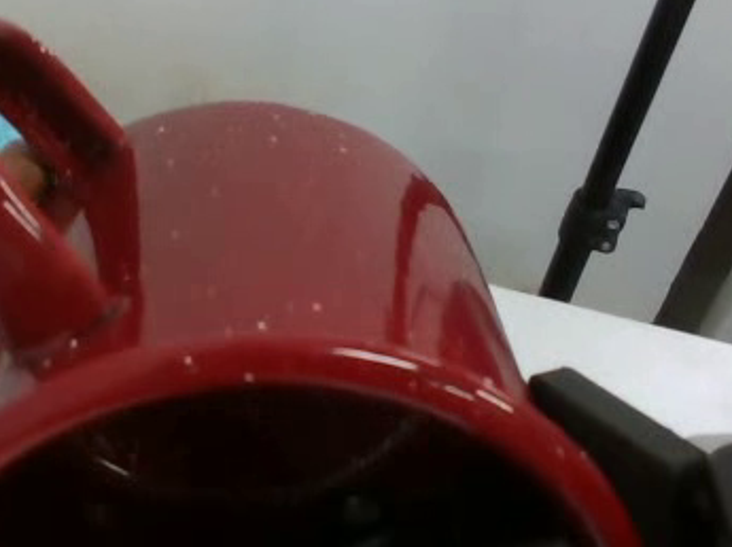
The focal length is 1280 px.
Query: depth of point <730, 336> relative to point <707, 412>, how much more
A) 58.3 cm B) 31.8 cm
Result: A
Query: Depth difference? point <665, 215> vs. point <529, 329>.
A) 26.5 cm B) 49.5 cm
Result: B
Query: If I drew a straight line from point <529, 329> to point <539, 151>, how long would it be?
A) 30.0 cm B) 52.6 cm C) 92.3 cm
Result: B
Query: What's the range from the camera to point <539, 151>?
A) 256.2 cm B) 111.8 cm C) 169.2 cm D) 387.8 cm
Result: B
Query: What's the depth to point <516, 145>?
A) 111.5 cm B) 210.5 cm C) 59.1 cm
Result: A
Query: So how far away from us is point <344, 115> in this picture?
A) 111.5 cm B) 71.1 cm
Result: A
